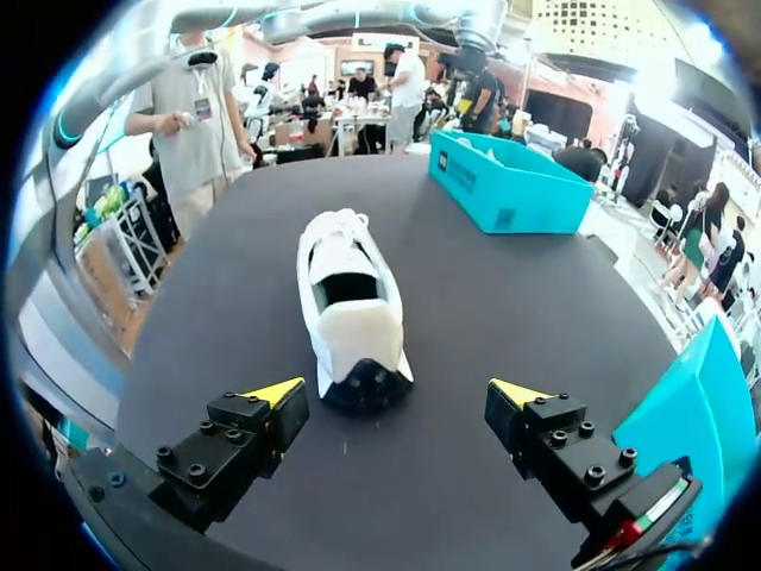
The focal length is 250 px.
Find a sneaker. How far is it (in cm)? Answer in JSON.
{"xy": [348, 305], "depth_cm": 15.9}
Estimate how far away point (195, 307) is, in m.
0.289
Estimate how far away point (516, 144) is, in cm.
65.2
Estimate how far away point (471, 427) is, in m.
0.212
